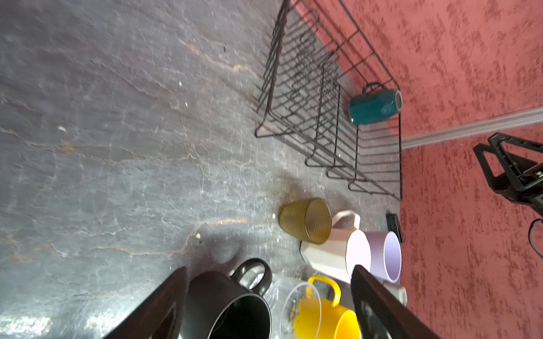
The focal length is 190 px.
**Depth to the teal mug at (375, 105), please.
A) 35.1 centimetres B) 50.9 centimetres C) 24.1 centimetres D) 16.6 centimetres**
B

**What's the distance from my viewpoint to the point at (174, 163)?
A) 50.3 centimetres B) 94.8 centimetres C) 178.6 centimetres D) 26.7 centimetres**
D

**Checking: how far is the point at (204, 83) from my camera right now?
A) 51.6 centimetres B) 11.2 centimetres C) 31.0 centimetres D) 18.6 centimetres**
C

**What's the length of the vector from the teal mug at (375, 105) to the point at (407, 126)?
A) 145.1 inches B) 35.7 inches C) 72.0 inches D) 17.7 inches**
D

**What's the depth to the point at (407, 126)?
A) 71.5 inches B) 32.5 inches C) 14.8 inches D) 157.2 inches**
B

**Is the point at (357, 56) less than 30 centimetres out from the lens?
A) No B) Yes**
A

